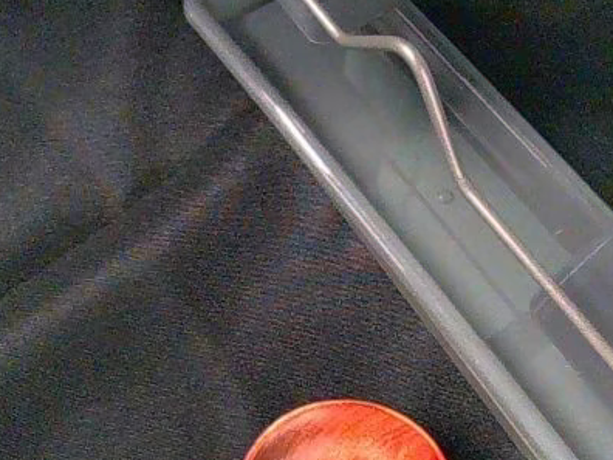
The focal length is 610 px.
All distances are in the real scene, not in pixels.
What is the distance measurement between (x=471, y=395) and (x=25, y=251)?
15.5 cm

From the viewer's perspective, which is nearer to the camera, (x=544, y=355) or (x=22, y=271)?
(x=544, y=355)

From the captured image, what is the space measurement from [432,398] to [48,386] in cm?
12.0

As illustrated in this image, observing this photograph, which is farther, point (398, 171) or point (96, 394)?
point (398, 171)

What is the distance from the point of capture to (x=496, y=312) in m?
0.187

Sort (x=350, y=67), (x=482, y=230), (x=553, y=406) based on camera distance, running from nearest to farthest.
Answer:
(x=553, y=406)
(x=482, y=230)
(x=350, y=67)

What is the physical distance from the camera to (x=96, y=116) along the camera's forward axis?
229 mm

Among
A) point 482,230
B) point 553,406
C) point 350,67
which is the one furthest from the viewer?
point 350,67

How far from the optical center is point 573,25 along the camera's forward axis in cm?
24.6

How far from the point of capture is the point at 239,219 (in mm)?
211

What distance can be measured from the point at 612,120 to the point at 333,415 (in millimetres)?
157

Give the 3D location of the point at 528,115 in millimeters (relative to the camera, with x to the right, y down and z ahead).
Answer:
(82, -42, 230)

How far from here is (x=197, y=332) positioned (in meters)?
0.194

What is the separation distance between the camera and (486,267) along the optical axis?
194mm

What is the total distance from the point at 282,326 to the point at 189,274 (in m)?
0.036

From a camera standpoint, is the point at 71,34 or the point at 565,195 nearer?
the point at 565,195

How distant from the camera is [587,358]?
145mm

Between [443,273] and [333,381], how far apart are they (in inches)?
1.92

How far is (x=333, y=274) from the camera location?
0.202 metres

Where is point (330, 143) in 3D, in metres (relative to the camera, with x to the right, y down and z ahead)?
(0.008, -0.029, 0.212)

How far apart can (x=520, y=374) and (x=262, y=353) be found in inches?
3.10

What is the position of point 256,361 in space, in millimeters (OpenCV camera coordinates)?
(-16, 42, 191)

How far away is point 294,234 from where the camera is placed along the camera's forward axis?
208 mm
